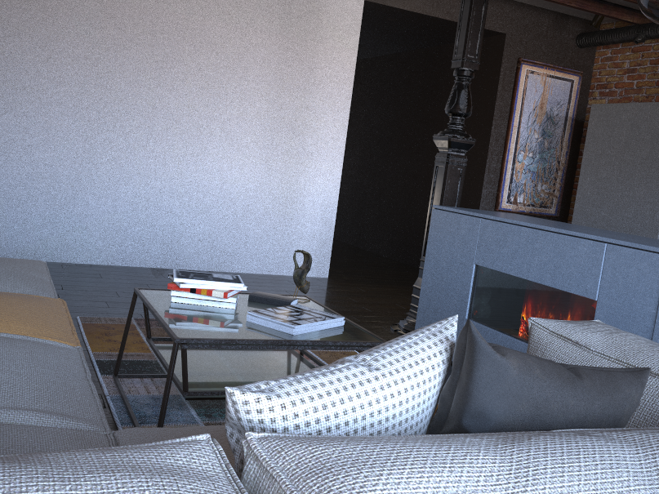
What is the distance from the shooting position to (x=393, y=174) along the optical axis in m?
8.57

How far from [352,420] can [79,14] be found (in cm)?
504

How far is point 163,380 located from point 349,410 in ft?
7.12

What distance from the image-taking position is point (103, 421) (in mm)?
1632

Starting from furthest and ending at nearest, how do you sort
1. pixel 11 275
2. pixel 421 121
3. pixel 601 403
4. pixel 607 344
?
pixel 421 121
pixel 11 275
pixel 607 344
pixel 601 403

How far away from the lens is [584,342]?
73.1 inches

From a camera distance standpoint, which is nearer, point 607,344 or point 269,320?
point 607,344

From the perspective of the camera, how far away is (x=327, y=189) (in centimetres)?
631

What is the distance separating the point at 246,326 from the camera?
2.51 metres

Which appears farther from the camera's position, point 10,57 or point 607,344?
point 10,57

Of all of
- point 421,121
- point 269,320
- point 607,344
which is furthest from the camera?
point 421,121

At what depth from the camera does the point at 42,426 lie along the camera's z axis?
4.91ft

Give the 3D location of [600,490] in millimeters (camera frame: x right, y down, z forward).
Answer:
(335, 301, 898)

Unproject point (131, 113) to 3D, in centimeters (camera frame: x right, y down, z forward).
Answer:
(-152, -102, 555)

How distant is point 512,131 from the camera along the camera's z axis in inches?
274

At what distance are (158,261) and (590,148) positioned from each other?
379 cm

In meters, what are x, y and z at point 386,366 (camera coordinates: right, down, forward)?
(0.09, 0.18, 1.11)

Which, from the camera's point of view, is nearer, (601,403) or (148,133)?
(601,403)

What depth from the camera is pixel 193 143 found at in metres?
5.77

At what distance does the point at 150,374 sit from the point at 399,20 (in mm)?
4868

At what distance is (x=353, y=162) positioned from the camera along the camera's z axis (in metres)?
9.53

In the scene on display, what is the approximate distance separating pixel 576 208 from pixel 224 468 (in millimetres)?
6059

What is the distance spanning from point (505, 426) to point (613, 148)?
547cm
